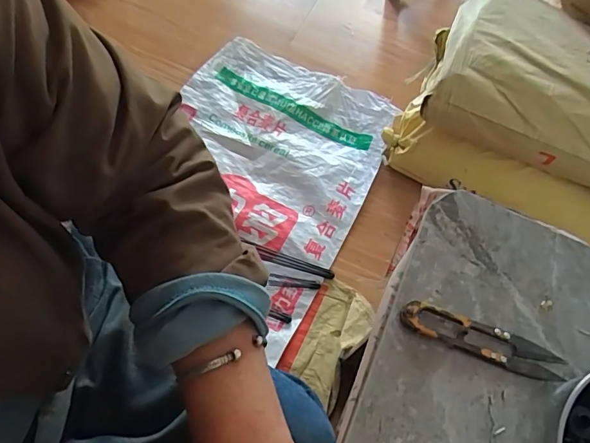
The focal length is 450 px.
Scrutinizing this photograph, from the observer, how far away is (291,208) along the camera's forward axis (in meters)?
1.216

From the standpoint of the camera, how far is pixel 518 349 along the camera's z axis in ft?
1.021

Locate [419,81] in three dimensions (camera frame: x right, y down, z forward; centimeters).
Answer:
(38.1, -42.9, 136.3)

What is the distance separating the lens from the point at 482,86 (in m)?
1.001

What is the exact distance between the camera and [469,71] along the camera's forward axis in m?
1.007

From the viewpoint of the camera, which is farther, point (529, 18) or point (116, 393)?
point (529, 18)

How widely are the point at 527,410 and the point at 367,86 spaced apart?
1.256 m

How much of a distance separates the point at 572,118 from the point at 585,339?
856mm

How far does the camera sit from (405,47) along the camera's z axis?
1.491 meters

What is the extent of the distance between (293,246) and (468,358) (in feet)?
2.827

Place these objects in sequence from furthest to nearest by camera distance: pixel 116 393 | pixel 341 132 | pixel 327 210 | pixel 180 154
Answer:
pixel 341 132 > pixel 327 210 > pixel 116 393 > pixel 180 154

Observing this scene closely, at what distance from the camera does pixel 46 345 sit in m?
0.272

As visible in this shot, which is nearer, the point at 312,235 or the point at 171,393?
the point at 171,393

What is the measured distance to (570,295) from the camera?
33.5 cm

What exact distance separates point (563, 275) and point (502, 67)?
32.12 inches

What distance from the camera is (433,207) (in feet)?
1.176

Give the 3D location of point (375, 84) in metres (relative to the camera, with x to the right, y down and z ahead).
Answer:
(0.254, -0.432, 1.405)

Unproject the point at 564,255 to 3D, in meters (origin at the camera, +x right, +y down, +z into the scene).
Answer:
(0.214, 0.027, 0.347)

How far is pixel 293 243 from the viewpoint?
1.164 m

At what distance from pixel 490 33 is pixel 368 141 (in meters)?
0.422

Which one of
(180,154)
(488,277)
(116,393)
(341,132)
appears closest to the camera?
(180,154)

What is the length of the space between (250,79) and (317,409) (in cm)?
113.4

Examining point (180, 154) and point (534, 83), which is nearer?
point (180, 154)
